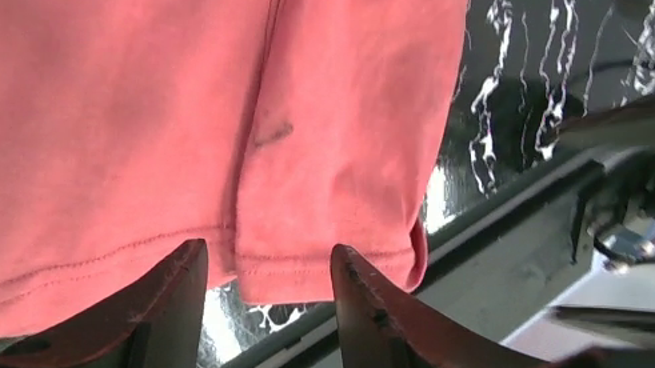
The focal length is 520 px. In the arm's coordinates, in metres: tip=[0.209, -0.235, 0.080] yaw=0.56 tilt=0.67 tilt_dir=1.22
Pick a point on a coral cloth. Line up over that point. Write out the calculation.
Coral cloth: at (115, 60)
Going straight down, the gripper lands at: (180, 168)
Error right in the image: about -0.018 m
Error up in the image: about 0.043 m
Image right, in the arm's axes = (cos(yaw), sin(yaw)) = (cos(0.56), sin(0.56)) = (0.847, 0.531)
Image up, in the arm's axes = (-sin(yaw), cos(yaw)) = (-0.531, 0.847)
Move = error right * image right + error up * image up = -0.018 * (0.847, 0.531) + 0.043 * (-0.531, 0.847) = (-0.038, 0.027) m
Goal = tip + move = (0.209, -0.235) + (-0.038, 0.027) = (0.171, -0.208) m
Distance to move = sqrt((-0.038)^2 + 0.027^2) = 0.047 m
Already lined up (within 0.02 m)? 0.047 >= 0.02, so no
